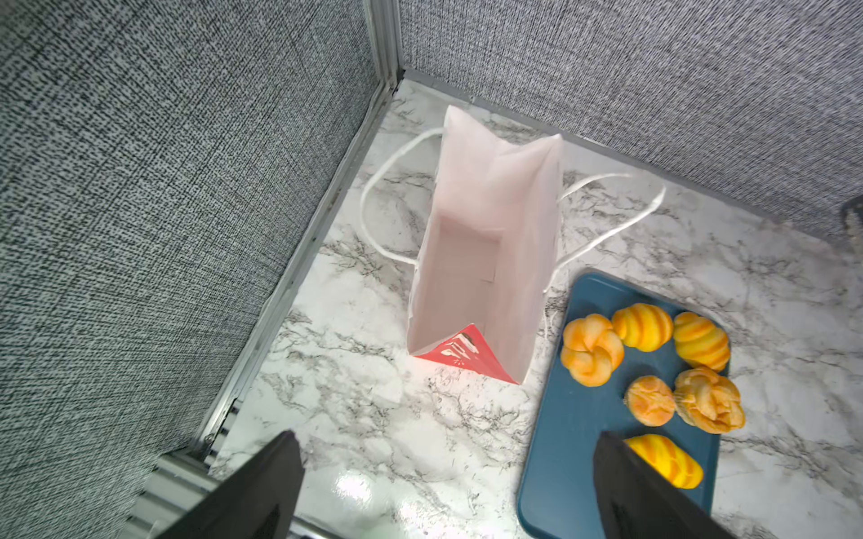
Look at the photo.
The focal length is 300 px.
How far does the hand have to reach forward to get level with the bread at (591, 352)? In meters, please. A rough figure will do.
0.28 meters
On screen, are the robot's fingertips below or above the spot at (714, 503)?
above
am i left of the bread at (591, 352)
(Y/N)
Y
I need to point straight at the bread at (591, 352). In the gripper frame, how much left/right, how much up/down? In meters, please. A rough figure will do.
right by 0.22 meters, down by 0.20 meters
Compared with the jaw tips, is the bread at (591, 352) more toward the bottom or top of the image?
top
